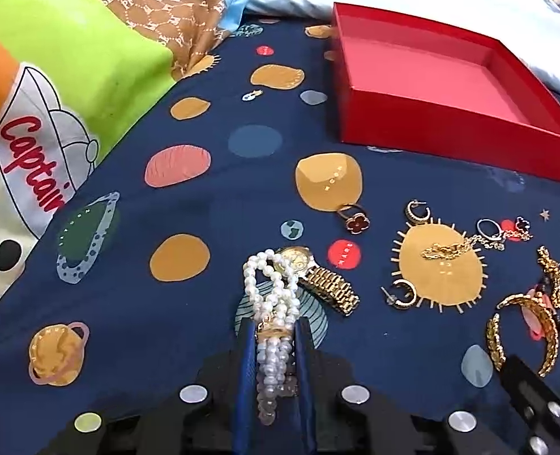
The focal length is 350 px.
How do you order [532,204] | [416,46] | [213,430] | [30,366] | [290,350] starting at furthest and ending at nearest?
[416,46] > [532,204] > [30,366] > [290,350] > [213,430]

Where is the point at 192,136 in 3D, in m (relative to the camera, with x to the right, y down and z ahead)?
(-0.068, -0.072, 0.261)

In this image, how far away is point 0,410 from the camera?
0.126 meters

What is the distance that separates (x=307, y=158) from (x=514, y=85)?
1.061 ft

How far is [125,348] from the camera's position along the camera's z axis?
0.158 meters

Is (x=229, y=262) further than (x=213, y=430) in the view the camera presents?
Yes

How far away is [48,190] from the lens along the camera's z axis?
0.209 metres

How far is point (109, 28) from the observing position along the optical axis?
24.1 cm

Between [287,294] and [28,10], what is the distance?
260 millimetres

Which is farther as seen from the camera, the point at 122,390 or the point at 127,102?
the point at 127,102

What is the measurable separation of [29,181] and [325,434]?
23.5 cm

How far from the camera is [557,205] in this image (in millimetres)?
235

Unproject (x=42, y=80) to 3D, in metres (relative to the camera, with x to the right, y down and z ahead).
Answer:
(-0.155, -0.098, 0.175)

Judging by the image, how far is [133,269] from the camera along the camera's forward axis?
0.612 feet

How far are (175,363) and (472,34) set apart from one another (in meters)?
0.494

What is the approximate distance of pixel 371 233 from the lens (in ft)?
0.697

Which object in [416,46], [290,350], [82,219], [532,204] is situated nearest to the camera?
[290,350]

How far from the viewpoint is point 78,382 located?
0.472 feet

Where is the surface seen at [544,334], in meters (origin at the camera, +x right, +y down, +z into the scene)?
(0.173, 0.068, 0.171)

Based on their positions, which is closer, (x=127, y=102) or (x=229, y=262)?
(x=229, y=262)

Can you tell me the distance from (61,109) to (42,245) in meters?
0.093

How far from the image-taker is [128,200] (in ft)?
0.714

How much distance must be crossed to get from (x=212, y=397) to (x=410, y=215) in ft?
0.605
